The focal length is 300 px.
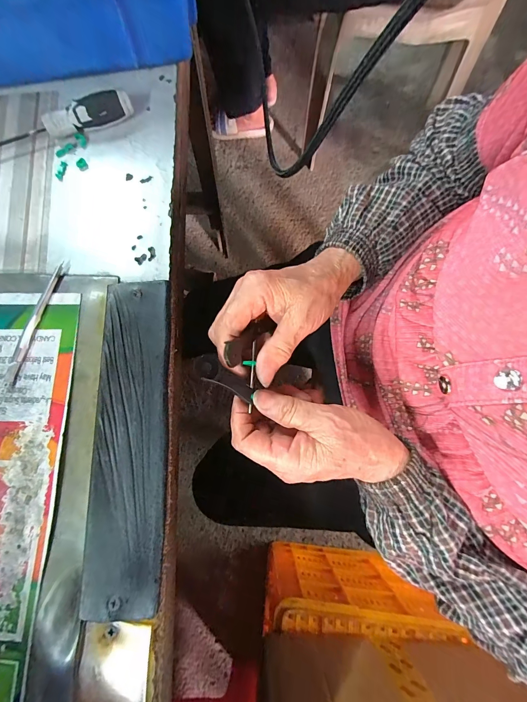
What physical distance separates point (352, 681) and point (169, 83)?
76.9 cm

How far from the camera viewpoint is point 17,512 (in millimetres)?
198

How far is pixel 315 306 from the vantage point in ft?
0.752

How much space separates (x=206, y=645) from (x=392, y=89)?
1890mm

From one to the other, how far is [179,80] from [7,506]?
40.6 cm

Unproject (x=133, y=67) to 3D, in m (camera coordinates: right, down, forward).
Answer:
(-0.127, -0.276, 0.287)

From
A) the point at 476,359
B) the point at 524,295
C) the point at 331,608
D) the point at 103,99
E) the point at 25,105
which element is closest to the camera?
the point at 524,295

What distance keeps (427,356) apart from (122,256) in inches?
10.04

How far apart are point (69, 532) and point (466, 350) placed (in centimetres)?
29.2

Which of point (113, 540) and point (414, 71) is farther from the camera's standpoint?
point (414, 71)

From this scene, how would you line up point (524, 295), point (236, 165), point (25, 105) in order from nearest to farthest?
point (524, 295), point (25, 105), point (236, 165)

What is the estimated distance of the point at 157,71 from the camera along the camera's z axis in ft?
0.959

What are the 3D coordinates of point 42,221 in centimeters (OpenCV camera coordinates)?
(-19.5, -11.3, 25.3)

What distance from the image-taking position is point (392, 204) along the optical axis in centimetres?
27.6

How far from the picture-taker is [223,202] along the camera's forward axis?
103.7 cm

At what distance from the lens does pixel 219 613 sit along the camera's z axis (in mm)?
761

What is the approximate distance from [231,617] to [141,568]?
31.42 inches

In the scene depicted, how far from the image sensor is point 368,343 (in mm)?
321

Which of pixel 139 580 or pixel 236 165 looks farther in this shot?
pixel 236 165

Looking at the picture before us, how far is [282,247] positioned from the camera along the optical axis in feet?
3.240

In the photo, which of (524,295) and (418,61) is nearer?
(524,295)

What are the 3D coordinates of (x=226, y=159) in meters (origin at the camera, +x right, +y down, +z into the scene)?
(-0.138, -0.696, 1.088)

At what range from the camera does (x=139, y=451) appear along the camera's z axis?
20.3 cm
